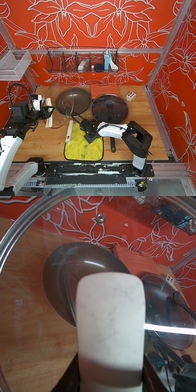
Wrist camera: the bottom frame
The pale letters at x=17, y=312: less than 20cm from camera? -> No
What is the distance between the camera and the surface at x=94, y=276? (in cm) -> 6.6cm
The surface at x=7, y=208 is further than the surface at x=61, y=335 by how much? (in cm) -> 9.9cm
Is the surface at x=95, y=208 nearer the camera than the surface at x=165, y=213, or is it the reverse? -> The surface at x=165, y=213
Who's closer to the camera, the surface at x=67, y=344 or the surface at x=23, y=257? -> The surface at x=67, y=344
